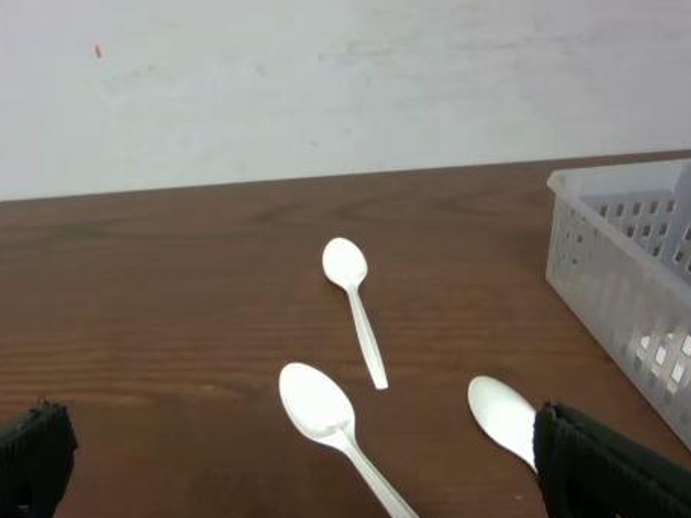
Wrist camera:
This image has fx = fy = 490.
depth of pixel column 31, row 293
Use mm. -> approximately 416 millimeters
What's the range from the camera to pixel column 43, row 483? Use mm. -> approximately 82 millimeters
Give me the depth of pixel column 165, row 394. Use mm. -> approximately 318 millimeters
